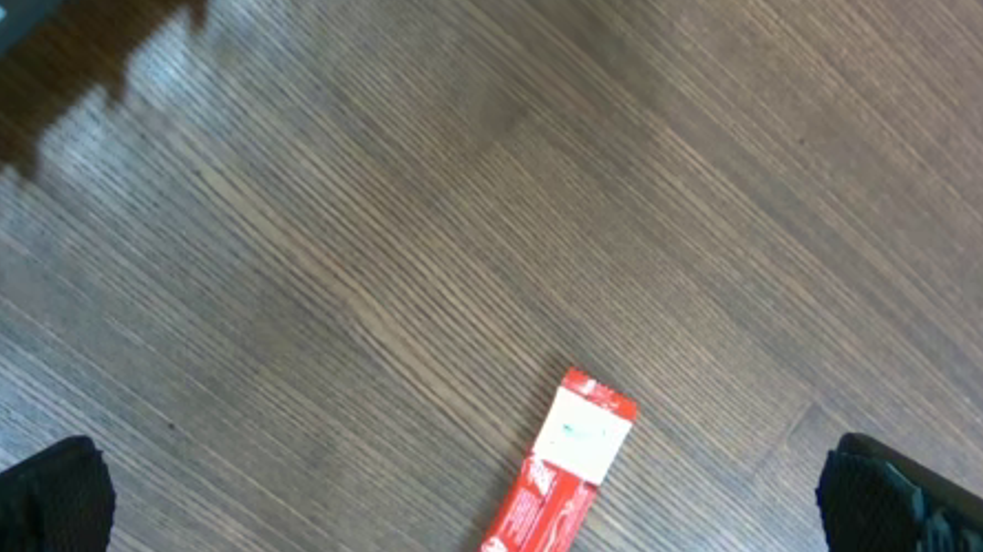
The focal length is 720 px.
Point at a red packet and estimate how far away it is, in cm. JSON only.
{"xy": [588, 422], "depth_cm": 25.9}
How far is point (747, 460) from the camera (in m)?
0.278
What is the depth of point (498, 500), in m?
0.256
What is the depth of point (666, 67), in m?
0.278
